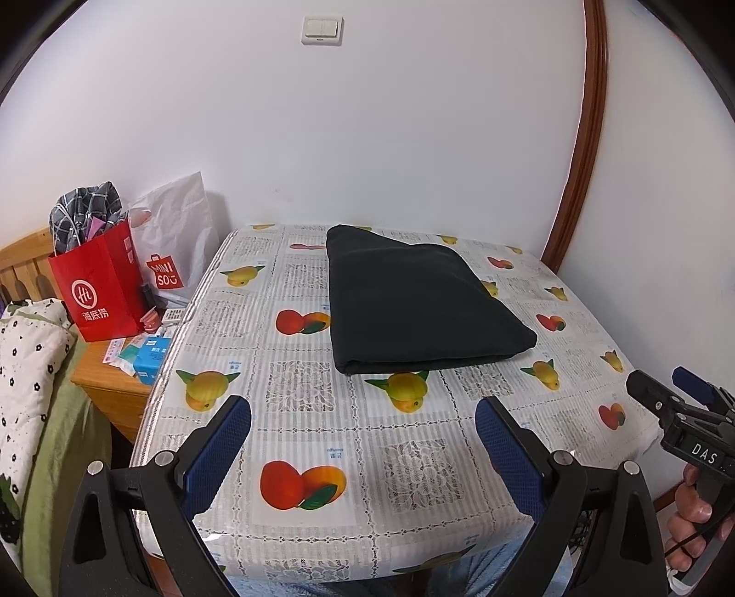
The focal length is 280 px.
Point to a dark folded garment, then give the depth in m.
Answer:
[422, 303], 0.362 m

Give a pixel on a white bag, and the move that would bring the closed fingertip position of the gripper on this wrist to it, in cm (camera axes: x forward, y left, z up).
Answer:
(174, 243), offset (38.2, 42.1, 20.2)

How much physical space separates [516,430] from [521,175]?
2.712 ft

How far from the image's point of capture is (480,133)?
22.41 inches

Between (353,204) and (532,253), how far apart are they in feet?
2.037

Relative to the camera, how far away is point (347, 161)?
59.6 centimetres

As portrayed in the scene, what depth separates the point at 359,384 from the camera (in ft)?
1.081

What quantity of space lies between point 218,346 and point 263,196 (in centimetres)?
43.7

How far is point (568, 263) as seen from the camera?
0.746m

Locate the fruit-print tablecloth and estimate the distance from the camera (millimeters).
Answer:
[321,441], 266 millimeters

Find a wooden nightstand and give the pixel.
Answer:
(110, 385)

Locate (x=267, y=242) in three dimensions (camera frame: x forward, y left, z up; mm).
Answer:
(577, 210, 164)

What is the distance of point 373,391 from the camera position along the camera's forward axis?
0.323m

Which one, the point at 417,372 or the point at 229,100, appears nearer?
the point at 417,372

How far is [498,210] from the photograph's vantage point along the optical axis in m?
0.710

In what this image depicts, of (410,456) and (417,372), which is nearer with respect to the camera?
(410,456)

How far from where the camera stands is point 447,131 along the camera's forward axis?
0.565m

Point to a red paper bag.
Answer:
[101, 284]

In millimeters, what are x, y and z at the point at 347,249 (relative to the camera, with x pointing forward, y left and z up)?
(487, 26, 120)

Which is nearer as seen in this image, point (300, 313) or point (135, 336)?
point (300, 313)

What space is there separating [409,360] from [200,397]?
0.816 feet

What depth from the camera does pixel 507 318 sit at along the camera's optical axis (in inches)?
14.60
